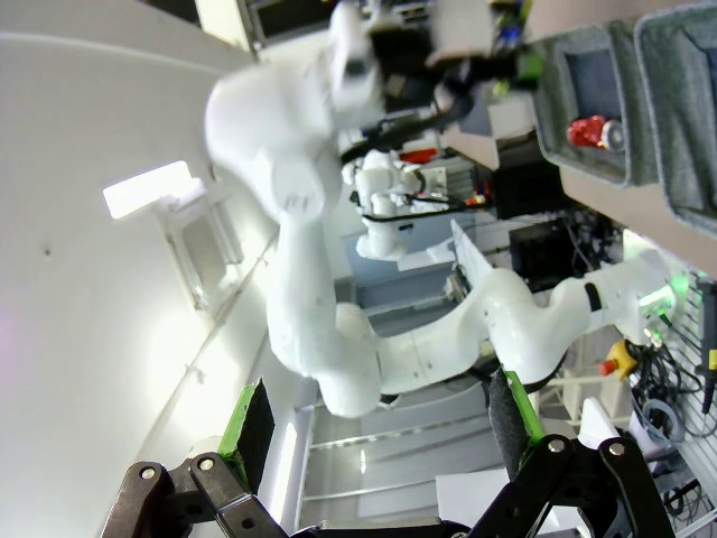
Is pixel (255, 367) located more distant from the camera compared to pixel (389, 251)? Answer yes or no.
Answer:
yes
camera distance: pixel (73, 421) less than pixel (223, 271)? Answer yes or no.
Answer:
yes
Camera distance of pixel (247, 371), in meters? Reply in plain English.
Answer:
Pixel (247, 371) lies at roughly 3.0 metres from the camera.
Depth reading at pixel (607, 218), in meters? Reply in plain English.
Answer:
The z-distance from the camera to pixel (607, 218) is 2.1 metres.
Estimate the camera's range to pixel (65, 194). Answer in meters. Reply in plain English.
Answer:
From the lens, pixel (65, 194) is about 1.6 metres away.
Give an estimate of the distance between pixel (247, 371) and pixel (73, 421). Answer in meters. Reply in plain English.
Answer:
The distance from pixel (247, 371) to pixel (73, 421) is 1.7 metres.
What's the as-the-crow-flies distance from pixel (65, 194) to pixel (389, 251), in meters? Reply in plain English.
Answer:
A straight line from pixel (65, 194) to pixel (389, 251) would be 1.6 metres long.
